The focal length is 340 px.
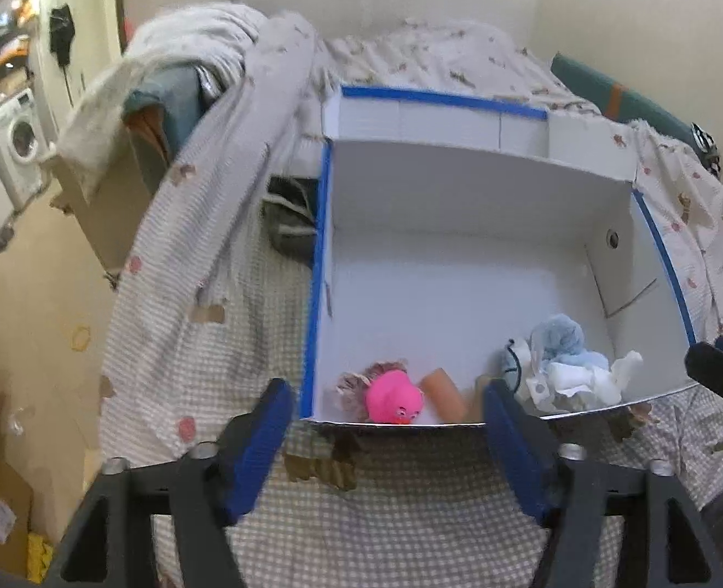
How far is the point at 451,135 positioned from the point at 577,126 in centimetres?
20.1

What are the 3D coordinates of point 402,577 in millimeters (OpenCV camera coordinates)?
(24, 199, 174)

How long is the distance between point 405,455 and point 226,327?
0.216 meters

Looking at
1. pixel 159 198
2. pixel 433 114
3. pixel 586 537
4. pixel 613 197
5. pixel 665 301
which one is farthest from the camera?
pixel 433 114

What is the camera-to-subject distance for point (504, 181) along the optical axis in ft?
0.991

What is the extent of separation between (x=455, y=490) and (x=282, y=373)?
0.615 ft

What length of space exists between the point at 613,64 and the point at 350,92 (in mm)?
1438

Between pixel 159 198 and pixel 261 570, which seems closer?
pixel 261 570

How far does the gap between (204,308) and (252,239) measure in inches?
4.45

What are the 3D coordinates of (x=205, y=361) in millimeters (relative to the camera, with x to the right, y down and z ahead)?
(-153, 65, 301)

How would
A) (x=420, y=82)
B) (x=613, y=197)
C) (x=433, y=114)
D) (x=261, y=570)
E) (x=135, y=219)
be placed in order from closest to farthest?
1. (x=261, y=570)
2. (x=613, y=197)
3. (x=433, y=114)
4. (x=135, y=219)
5. (x=420, y=82)

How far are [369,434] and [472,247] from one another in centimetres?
23.5

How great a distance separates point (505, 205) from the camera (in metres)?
0.332

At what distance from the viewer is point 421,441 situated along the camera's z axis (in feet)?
0.868

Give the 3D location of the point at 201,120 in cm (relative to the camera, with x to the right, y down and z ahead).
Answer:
(-27.9, -29.3, 47.7)

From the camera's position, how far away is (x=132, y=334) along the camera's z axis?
0.310 m

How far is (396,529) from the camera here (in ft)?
0.689

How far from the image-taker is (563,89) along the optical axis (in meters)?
0.964

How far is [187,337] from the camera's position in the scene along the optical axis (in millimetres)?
317

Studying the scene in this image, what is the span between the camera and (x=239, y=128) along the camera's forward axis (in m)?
0.480

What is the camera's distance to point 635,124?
0.776 meters

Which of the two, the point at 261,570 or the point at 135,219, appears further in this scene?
the point at 135,219
